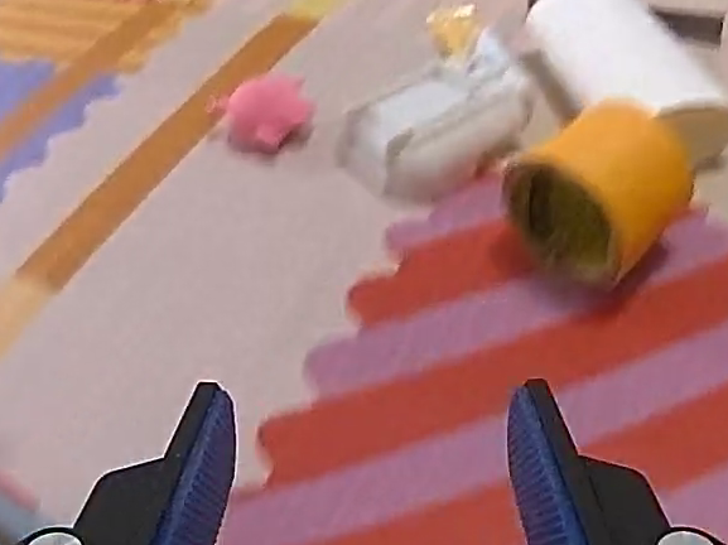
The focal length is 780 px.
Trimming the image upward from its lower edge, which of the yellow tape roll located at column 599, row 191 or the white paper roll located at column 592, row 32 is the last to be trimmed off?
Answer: The white paper roll
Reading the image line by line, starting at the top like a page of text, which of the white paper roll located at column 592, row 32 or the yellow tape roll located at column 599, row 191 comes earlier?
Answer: The white paper roll
